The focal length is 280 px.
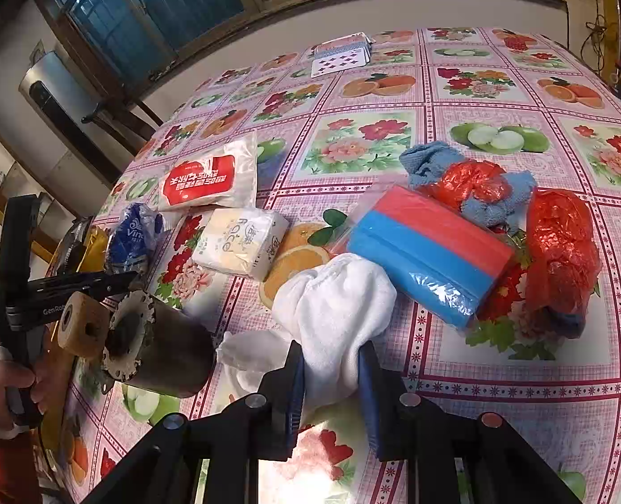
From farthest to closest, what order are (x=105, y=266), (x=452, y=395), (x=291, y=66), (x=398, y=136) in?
(x=291, y=66) → (x=105, y=266) → (x=398, y=136) → (x=452, y=395)

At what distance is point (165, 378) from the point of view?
0.131 meters

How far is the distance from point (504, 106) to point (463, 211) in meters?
0.173

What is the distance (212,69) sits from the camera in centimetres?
122.0

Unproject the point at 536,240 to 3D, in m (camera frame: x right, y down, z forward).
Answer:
(0.096, -0.008, 0.088)

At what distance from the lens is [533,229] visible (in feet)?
0.297

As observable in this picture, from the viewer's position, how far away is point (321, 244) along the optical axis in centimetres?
17.8

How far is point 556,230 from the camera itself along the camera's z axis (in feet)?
0.267

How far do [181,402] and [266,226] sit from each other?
0.447 feet

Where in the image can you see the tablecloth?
[501,372]

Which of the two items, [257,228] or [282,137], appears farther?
[282,137]

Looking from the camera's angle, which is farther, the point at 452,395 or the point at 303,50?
the point at 303,50

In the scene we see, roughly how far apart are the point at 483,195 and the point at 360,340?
0.098m

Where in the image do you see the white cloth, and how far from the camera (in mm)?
[340,309], 118 mm

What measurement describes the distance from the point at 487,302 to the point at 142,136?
1549mm

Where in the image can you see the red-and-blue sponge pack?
(429, 250)

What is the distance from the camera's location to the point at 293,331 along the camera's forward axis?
0.395 ft

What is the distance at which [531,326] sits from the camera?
3.89 inches

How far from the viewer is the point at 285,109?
326 mm

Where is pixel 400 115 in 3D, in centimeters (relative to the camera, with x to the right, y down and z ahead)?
(8.3, -13.2, 22.9)
